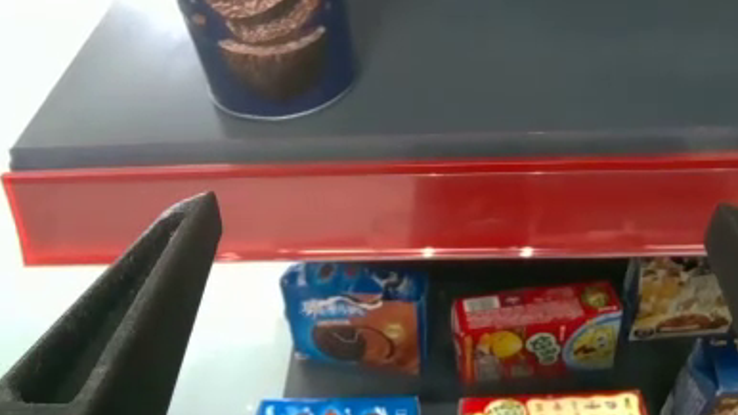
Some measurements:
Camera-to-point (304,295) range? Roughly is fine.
548 mm
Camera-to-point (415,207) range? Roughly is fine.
246 mm
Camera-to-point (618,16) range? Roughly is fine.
287 mm
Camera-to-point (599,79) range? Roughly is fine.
257 mm
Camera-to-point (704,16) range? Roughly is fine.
283 mm
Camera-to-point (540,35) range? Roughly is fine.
281 mm
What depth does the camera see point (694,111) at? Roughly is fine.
239 mm
